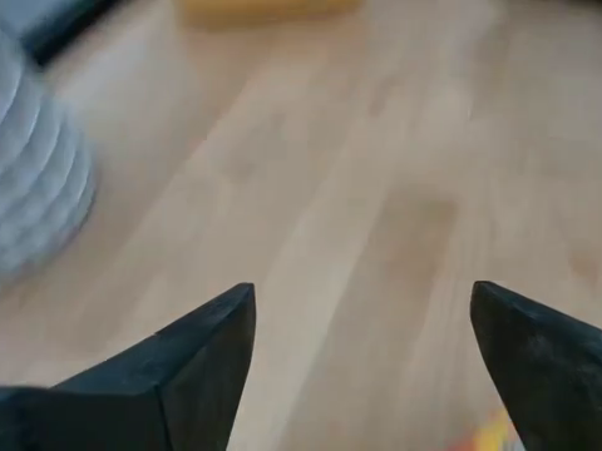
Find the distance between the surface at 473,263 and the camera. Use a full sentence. The camera is separated from the surface at 473,263 by 24.4 cm.
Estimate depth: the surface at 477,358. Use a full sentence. The range from the camera to the surface at 477,358 is 21.6 cm.
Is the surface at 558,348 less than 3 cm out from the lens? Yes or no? no
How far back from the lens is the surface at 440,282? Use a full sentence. Relative to the camera, the surface at 440,282 sits at a depth of 23.9 cm.
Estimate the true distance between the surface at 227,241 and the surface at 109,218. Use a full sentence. The surface at 109,218 lies at a distance from the surface at 227,241 of about 8.0 cm.
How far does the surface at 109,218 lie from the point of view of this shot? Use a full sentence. The z-distance from the camera to the surface at 109,218 is 27.3 cm.
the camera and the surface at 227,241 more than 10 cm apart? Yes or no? yes
